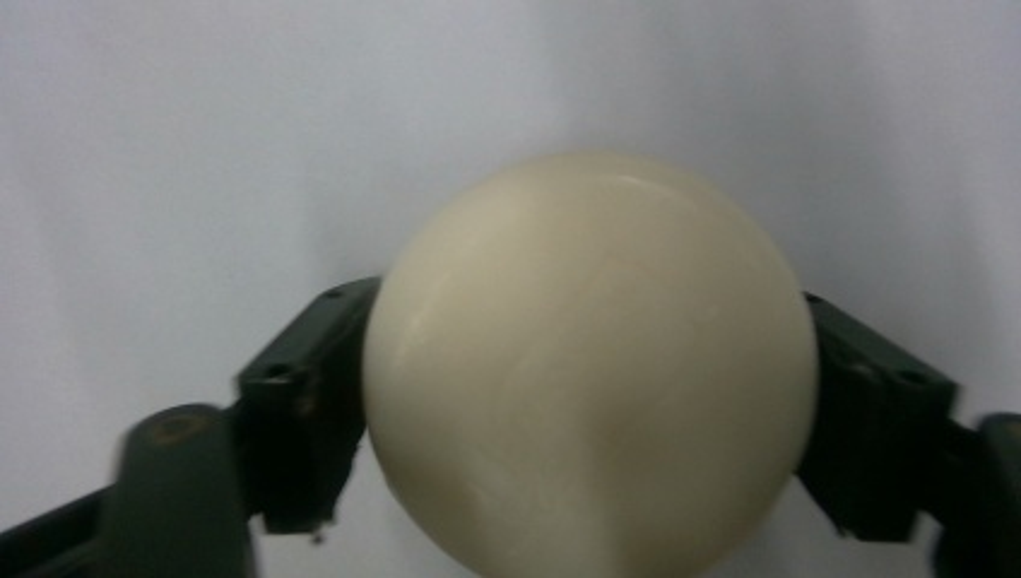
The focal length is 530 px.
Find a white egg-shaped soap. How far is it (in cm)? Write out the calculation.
Pixel: (591, 386)
Opposite edges: (364, 366), (815, 366)
Size in pixels = 815 − 364 = 451 px
Actual size ≈ 5.5 cm
Depth = focal length × actual size ÷ size in pixels = 530 × 5.5 ÷ 451 = 6.5 cm
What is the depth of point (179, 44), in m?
0.10
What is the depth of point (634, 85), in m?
0.10
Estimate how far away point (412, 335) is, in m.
0.06
